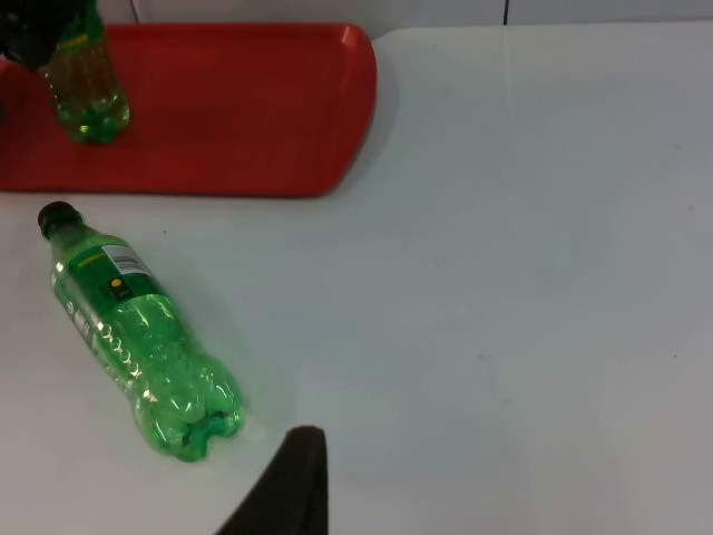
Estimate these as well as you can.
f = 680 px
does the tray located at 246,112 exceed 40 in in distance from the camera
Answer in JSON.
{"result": false}
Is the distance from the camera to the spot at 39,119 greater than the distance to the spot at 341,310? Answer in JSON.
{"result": true}
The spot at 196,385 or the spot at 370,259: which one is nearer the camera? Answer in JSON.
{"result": "spot at 196,385"}
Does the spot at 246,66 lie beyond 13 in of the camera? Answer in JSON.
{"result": true}
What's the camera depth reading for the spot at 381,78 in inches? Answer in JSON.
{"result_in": 26.6}
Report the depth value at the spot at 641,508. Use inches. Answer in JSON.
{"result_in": 15.3}
